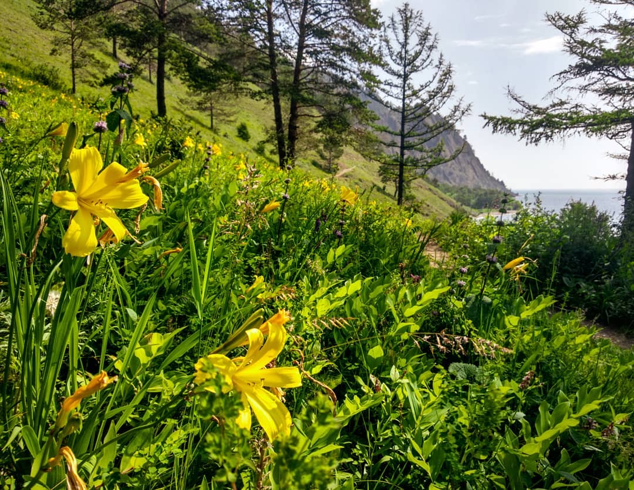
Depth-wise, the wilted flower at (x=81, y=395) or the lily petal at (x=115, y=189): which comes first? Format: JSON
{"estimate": "wilted flower"}
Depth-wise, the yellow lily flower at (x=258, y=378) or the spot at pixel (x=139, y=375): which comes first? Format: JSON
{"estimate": "yellow lily flower at (x=258, y=378)"}
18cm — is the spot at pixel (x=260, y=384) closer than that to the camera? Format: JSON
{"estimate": false}
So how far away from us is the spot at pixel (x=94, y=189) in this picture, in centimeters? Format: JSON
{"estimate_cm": 39.0}
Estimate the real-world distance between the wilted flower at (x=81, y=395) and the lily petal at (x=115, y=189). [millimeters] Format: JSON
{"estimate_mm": 184}
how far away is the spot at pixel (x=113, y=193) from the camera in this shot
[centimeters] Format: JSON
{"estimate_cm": 39.6}
